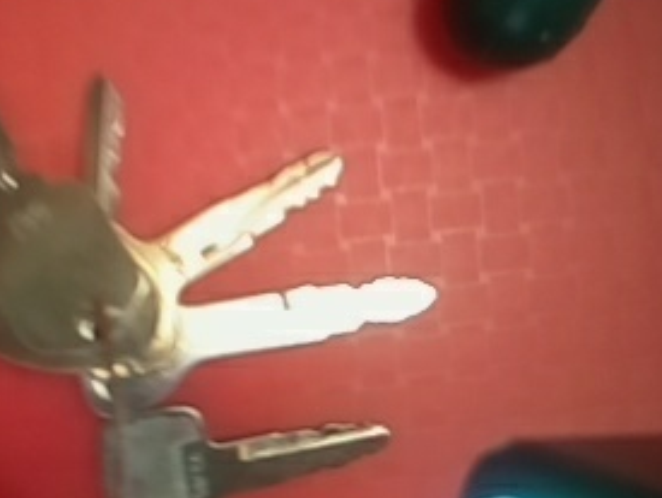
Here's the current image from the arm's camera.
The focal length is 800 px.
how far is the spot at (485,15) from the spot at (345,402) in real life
Between the spot at (345,402) and the spot at (485,15), the distance is 68 mm.
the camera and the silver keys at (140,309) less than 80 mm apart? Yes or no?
no
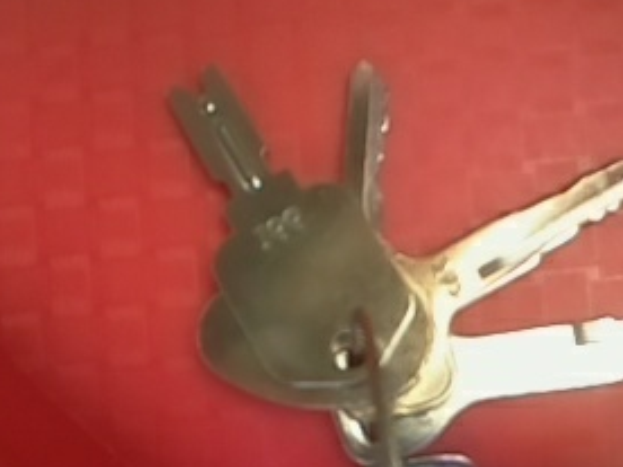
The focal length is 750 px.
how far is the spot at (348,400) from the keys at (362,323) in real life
Between the keys at (362,323) and the spot at (348,400), the distance is 11 mm.
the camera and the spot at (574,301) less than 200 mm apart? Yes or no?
yes
